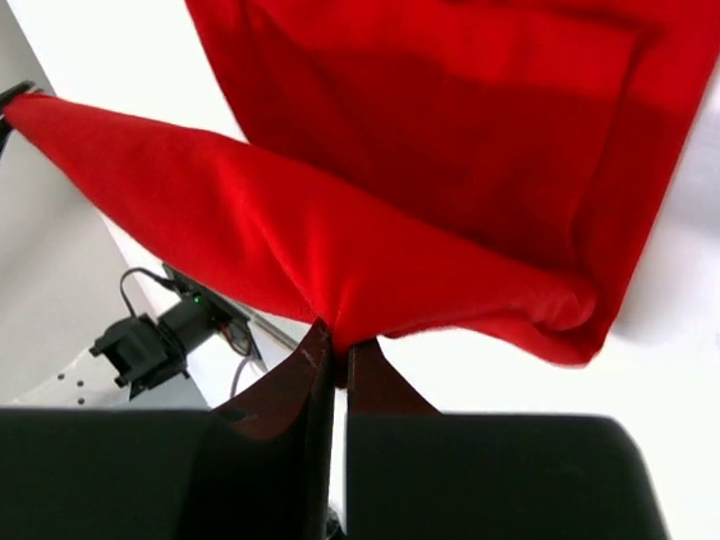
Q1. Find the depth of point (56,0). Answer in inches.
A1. 17.6in

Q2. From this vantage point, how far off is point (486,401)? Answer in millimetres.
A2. 348mm

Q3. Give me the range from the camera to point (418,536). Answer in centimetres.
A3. 3.0cm

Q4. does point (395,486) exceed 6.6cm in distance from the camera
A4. no

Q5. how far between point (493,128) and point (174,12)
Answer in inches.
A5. 9.5in

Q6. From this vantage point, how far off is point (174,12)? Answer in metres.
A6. 0.328m

